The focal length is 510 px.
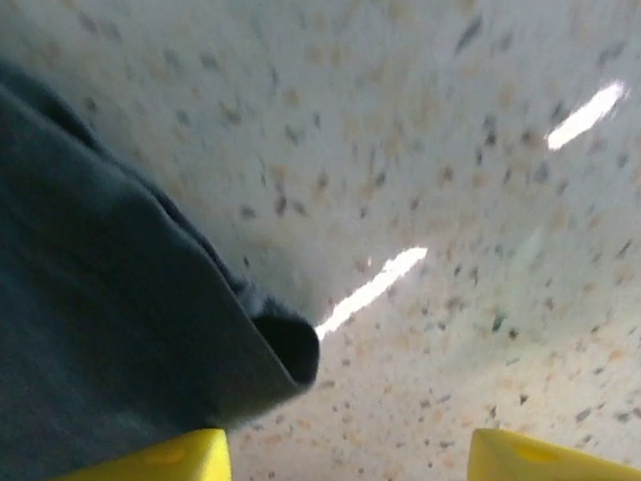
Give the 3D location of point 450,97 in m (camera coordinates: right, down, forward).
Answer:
(0.019, -0.020, 0.074)

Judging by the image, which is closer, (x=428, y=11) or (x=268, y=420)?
(x=428, y=11)

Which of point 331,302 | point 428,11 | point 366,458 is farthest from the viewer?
point 366,458

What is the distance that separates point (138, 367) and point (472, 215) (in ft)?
0.227

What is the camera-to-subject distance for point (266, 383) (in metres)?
0.097

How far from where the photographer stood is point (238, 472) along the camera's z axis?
122 mm

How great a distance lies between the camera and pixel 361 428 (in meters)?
0.111

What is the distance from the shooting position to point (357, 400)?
10.7 centimetres

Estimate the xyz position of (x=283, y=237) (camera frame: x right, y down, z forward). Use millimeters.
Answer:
(-6, 0, 87)

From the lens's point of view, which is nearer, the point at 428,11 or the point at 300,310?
the point at 428,11

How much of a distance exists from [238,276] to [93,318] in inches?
1.13

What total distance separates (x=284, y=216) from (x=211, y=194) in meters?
0.012

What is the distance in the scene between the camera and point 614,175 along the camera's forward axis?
0.255 ft

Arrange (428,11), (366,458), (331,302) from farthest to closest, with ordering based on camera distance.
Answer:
(366,458)
(331,302)
(428,11)

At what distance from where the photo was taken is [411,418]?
0.109 metres

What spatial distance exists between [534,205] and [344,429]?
0.063 metres

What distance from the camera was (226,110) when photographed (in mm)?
77

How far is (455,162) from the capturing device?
0.079 metres

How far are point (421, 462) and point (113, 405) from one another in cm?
7.0

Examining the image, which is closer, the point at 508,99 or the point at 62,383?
the point at 508,99

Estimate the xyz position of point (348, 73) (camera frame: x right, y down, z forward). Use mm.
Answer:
(4, -23, 73)

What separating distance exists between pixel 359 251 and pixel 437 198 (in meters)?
0.016

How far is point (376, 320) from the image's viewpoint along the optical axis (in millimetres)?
95
